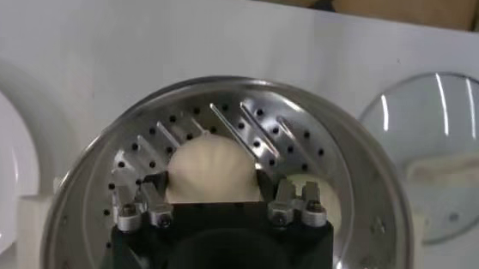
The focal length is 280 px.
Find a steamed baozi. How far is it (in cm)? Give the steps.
Position in the image: (208, 170)
Edges: (167, 167), (253, 165)
Size in pixels = √((253 − 167)² + (167 − 165)²) = 86 px
Actual size ≈ 7.2 cm
Distance from the camera = focal length × actual size / size in pixels = 280 × 7.2 / 86 = 23.4 cm
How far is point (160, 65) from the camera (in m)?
0.410
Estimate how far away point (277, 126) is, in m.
0.282
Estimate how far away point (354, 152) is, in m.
0.270
